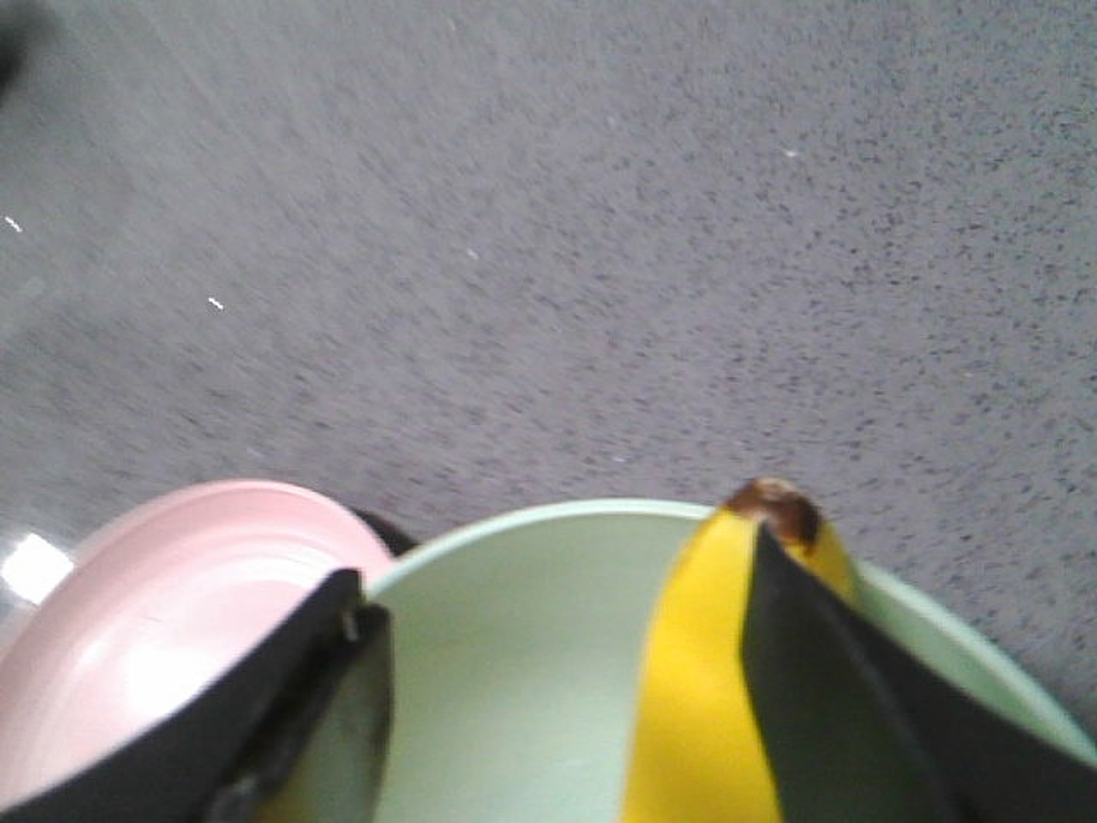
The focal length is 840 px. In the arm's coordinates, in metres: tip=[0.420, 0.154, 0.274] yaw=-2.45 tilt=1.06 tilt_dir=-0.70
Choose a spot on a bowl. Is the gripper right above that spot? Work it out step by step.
Bowl: at (520, 609)
Where the gripper would land: (666, 754)
Gap right in the image ≈ -0.041 m
Gap up in the image ≈ 0.047 m
Image right, in the arm's axes = (cos(yaw), sin(yaw)) = (cos(-2.45), sin(-2.45)) = (-0.770, -0.638)
Image up, in the arm's axes = (-sin(yaw), cos(yaw)) = (0.638, -0.770)
Move = gap right × image right + gap up × image up = -0.041 × (-0.770, -0.638) + 0.047 × (0.638, -0.770) = (0.062, -0.010) m
Target = tip + move = (0.420, 0.154) + (0.062, -0.010) = (0.482, 0.144) m
Distance to move = √(0.062² + (-0.010)²) = 0.063 m
Lined up (within 0.02 m)? 0.063 ≥ 0.02, so no
